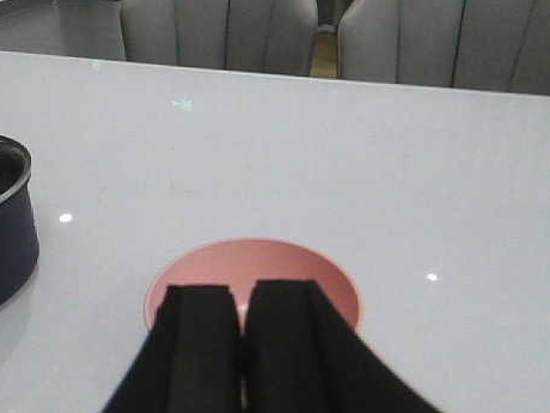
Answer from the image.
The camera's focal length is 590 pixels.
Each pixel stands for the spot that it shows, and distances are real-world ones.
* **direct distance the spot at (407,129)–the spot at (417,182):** 14.1cm
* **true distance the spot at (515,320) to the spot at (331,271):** 15.0cm
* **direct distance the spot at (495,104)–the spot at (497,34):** 48.5cm
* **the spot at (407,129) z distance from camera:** 75.4cm
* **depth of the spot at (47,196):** 59.1cm
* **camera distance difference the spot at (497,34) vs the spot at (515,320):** 78.0cm
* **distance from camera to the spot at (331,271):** 40.4cm
